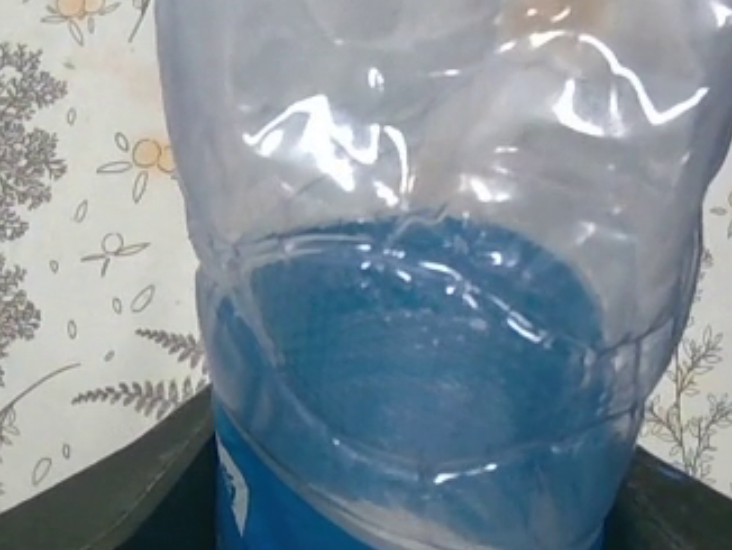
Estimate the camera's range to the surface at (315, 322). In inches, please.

About 3.1 in.

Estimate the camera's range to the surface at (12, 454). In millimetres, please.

Close to 269 mm.

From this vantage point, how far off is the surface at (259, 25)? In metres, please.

0.075 m.

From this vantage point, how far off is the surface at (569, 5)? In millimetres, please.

Estimated at 77 mm.

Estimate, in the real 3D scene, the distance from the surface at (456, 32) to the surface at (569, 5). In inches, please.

Roughly 0.4 in.

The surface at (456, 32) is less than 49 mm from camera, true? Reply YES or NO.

NO

